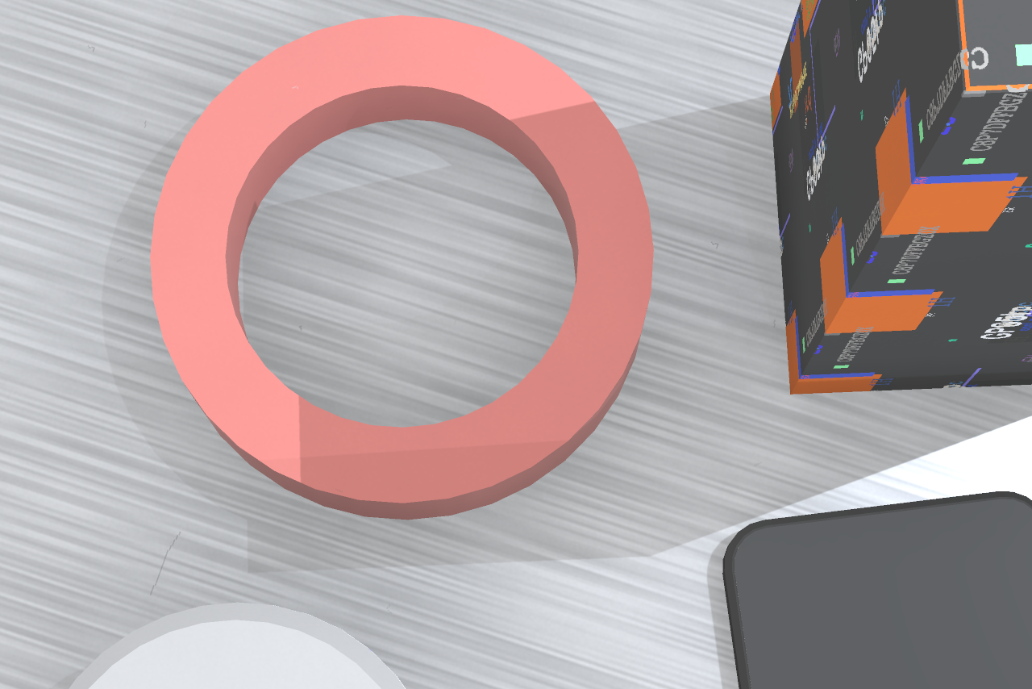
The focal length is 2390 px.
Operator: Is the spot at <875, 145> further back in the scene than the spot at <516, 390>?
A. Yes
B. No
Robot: B
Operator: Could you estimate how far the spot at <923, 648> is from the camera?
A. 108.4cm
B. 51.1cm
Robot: B
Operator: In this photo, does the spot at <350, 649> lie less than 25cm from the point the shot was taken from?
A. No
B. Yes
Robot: A
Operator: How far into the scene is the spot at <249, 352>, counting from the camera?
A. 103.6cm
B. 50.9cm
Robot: B
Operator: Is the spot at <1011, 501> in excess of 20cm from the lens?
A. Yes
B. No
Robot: A
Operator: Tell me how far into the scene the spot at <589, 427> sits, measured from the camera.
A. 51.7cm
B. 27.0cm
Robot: A
